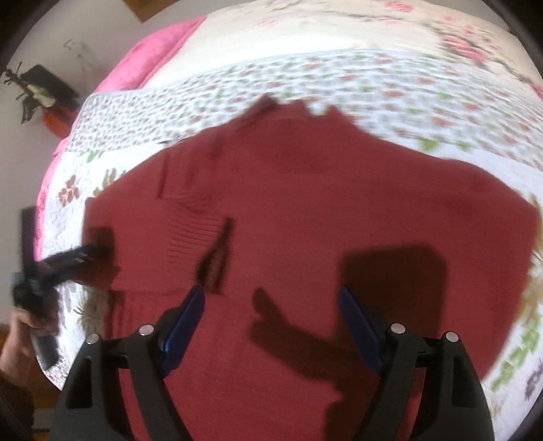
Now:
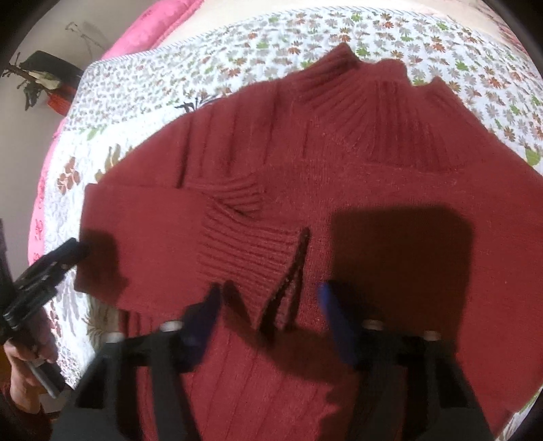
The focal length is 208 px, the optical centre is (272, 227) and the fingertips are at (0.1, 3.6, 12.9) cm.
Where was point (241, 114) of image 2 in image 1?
[200, 149]
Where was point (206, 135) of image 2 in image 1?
[177, 164]
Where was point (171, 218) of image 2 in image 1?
[152, 218]
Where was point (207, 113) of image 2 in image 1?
[179, 149]
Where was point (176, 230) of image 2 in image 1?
[155, 225]
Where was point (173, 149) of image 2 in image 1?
[156, 173]
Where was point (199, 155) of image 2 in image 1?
[172, 177]
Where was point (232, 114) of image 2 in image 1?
[195, 149]
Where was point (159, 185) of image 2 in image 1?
[144, 197]
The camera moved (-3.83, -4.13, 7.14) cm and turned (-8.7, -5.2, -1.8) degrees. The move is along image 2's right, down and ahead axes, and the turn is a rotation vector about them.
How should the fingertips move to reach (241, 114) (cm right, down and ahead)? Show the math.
Same point in image 1: (200, 149)
Lens distortion: too large to triangulate
Depth ~ 13.4 cm
Right of the camera ~ -2.3 cm
Down from the camera ~ -8.2 cm
From the fingertips = (right, down, depth) - fingertips = (-2.3, -8.2, 13.4) - (0.1, 3.6, 12.9) = (-2.4, -11.8, 0.5) cm
Between the fingers? no
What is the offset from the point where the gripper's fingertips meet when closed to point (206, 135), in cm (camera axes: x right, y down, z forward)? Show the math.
Same point in image 1: (177, 164)
Lens distortion: too large to triangulate
Depth ~ 14.3 cm
Right of the camera ~ -5.1 cm
Down from the camera ~ -7.1 cm
From the fingertips = (right, down, depth) - fingertips = (-5.1, -7.1, 14.3) - (0.1, 3.6, 12.9) = (-5.2, -10.7, 1.4) cm
Between the fingers? no
